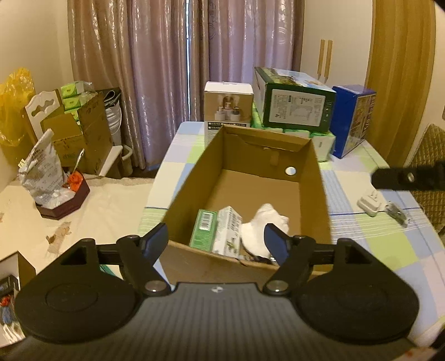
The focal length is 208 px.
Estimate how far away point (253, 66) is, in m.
1.316
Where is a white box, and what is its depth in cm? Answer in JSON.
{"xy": [229, 104], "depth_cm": 53.7}
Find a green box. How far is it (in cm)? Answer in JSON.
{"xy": [295, 107], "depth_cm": 50.1}
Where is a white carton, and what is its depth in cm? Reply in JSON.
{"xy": [229, 232], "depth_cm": 34.2}
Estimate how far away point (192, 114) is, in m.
1.565
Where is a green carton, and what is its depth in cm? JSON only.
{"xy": [204, 226], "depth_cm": 32.6}
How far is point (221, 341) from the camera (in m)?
0.037
